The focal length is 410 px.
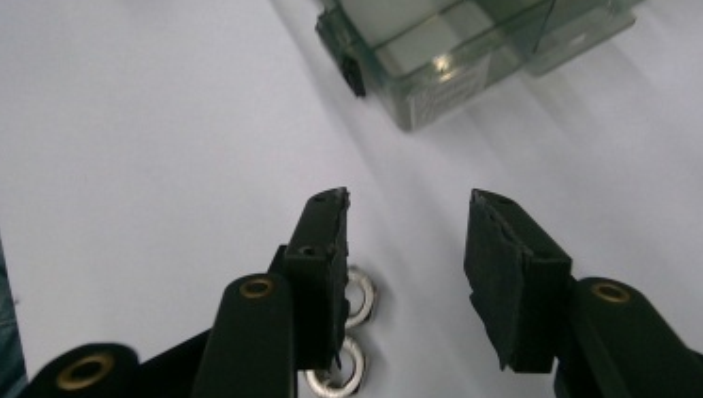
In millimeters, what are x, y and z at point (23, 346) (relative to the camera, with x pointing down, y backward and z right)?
(63, -182, -141)

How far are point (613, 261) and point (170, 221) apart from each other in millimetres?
180

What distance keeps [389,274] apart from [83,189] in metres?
0.153

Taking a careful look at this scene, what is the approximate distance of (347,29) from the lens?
0.152 metres

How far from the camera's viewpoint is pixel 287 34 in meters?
0.205

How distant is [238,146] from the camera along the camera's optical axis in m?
0.190

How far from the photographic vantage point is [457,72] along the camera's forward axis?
139mm

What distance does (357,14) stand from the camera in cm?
16.6

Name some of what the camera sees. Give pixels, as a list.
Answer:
- nuts (351,342)

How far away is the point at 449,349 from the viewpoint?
14.7 centimetres

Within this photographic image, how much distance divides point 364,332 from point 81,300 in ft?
0.411

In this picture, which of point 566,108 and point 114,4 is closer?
point 566,108

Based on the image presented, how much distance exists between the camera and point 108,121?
21.1cm

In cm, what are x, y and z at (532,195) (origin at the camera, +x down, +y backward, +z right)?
(-0.1, -15.8, 7.1)

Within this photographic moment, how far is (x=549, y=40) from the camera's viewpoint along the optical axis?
0.513 feet

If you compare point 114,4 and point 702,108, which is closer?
point 702,108

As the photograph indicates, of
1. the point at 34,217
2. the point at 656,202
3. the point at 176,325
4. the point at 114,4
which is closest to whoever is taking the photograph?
the point at 656,202
